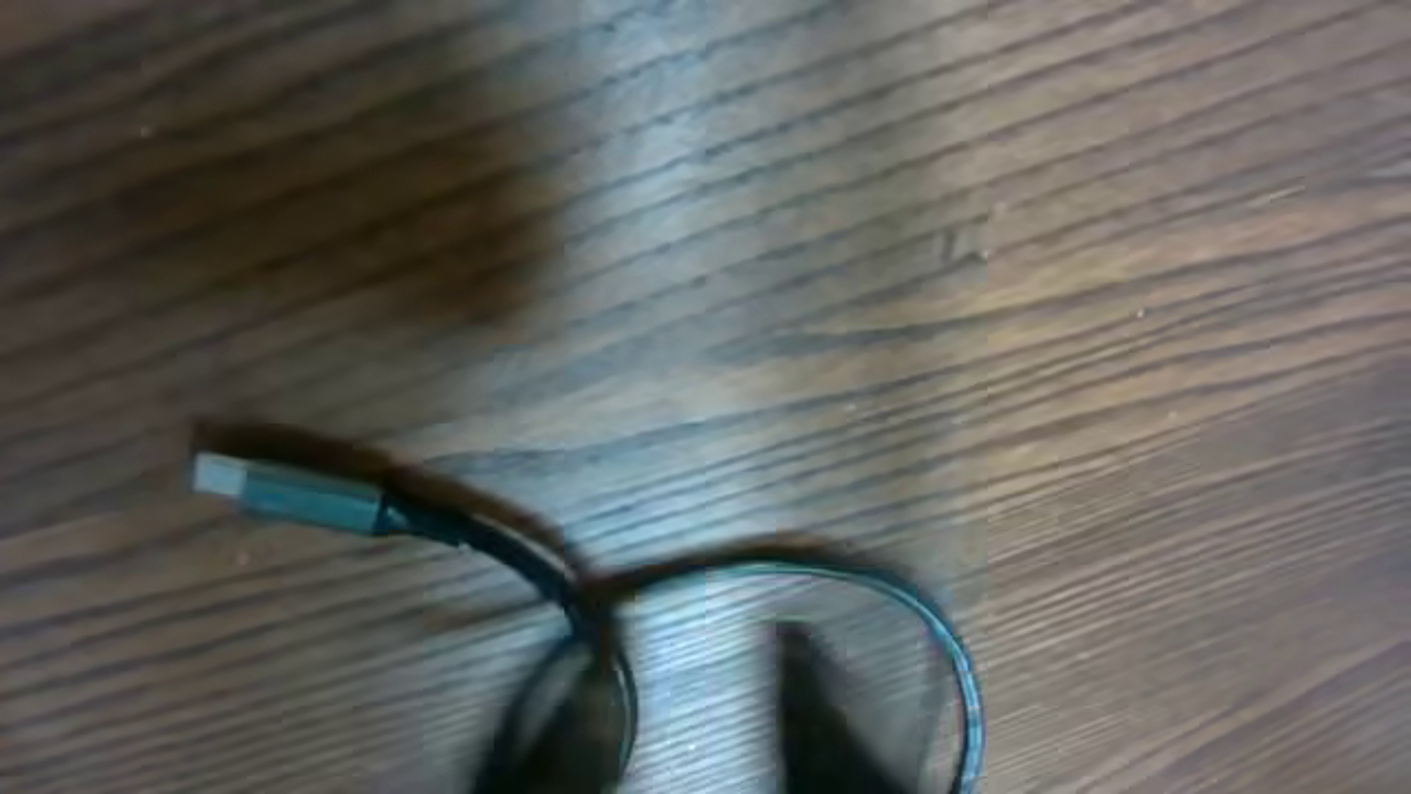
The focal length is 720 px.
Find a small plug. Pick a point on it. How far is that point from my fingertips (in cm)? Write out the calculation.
Where the fingertips would meet: at (700, 652), depth: about 9.5 cm
Small plug: at (281, 492), depth: about 12.0 cm
Forward = object depth - fingertip depth = 12.0 - 9.5 = 2.5 cm
Right of the fingertips: about -7.1 cm
Down from the fingertips: about -1.8 cm
Straight-line distance = sqrt(forward^2 + right^2 + down^2) = sqrt(2.5^2 + (-7.1)^2 + (-1.8)^2) = 7.7 cm
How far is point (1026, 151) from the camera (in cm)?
13.6
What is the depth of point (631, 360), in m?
0.131
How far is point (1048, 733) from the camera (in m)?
0.208
